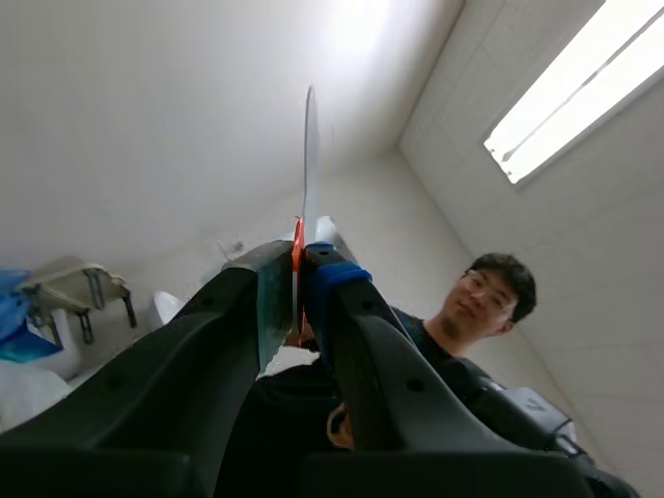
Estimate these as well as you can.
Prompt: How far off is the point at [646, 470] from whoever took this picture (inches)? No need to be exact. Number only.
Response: 85

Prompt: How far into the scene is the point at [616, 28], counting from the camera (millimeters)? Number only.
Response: 1199

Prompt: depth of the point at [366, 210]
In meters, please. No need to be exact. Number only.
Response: 2.48

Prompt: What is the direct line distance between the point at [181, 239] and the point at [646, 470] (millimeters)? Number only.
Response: 2811

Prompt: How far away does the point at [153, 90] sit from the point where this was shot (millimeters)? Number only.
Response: 1216

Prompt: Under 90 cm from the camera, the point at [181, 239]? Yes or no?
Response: No

